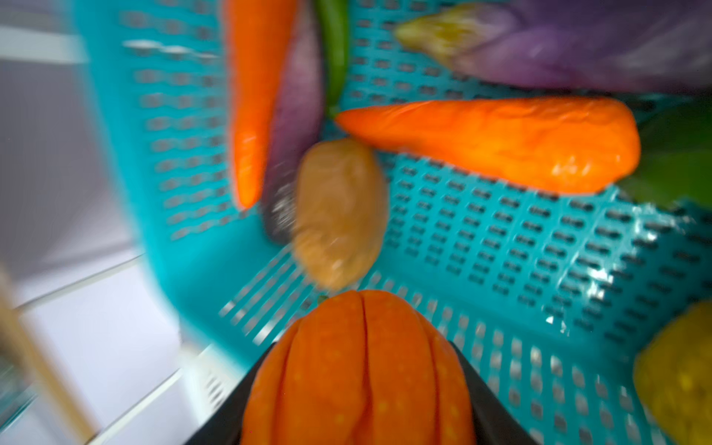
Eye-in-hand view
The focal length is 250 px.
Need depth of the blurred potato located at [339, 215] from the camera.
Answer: around 13.5cm
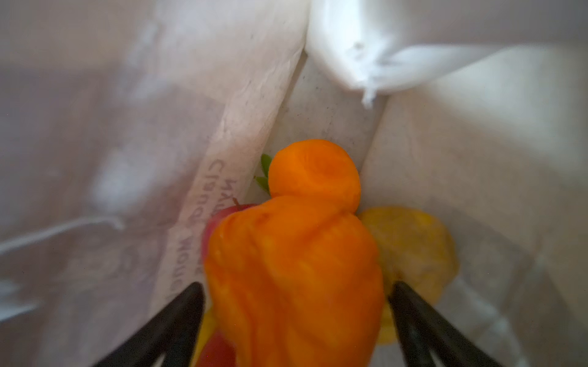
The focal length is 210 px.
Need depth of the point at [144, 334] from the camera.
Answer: around 6.3cm
